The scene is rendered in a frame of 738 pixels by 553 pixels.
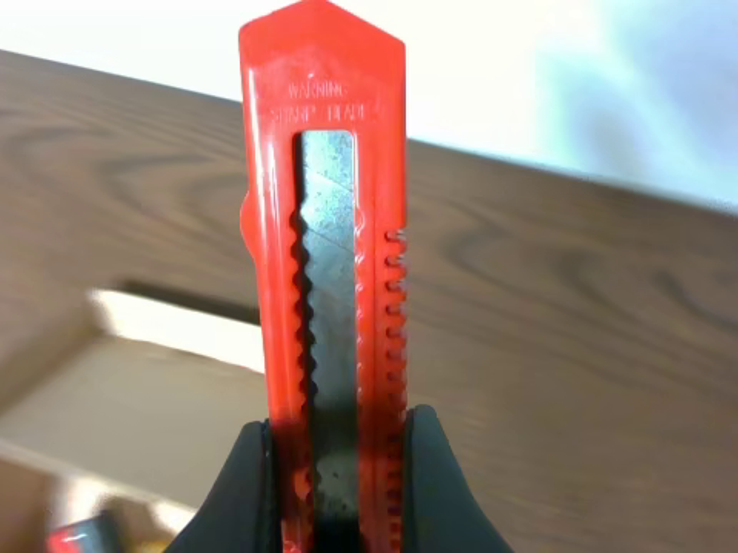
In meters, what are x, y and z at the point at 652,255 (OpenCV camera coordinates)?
(0.237, -0.017, 0.432)

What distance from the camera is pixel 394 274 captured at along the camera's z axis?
7.3cm

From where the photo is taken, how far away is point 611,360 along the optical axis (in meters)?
0.41

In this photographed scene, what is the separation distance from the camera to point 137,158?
0.49 m

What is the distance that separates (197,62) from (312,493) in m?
0.49

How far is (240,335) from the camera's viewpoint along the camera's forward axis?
16.24 inches

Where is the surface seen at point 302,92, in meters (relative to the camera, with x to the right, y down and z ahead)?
(-0.009, -0.025, 0.067)

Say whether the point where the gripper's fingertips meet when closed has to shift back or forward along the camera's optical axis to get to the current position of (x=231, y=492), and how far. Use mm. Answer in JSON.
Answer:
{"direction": "back", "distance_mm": 33}

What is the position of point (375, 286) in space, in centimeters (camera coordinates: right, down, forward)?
(0.1, 0.1, 7.3)

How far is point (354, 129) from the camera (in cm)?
6.8

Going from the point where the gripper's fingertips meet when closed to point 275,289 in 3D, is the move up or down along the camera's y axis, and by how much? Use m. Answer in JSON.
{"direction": "up", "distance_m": 0.033}

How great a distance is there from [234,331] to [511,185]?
27.6 centimetres

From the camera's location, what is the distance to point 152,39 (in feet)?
1.48

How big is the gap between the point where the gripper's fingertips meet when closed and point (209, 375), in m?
0.34

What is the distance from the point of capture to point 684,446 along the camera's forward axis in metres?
0.39

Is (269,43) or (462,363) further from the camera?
(462,363)

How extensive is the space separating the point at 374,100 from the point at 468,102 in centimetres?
38.7

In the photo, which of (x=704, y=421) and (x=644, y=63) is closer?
(x=644, y=63)

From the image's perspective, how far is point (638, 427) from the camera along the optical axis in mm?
396

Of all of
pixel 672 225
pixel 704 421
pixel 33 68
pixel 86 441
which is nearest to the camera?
pixel 86 441

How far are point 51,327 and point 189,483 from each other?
0.24 m

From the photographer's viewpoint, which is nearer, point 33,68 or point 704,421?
point 704,421

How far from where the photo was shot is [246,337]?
41.2 centimetres

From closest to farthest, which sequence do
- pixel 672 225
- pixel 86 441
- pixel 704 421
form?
pixel 86 441 → pixel 704 421 → pixel 672 225

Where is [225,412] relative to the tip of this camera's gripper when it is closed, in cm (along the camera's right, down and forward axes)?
(-10.1, 6.8, 27.4)

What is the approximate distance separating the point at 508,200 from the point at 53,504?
462 millimetres

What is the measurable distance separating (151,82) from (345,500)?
0.55 meters
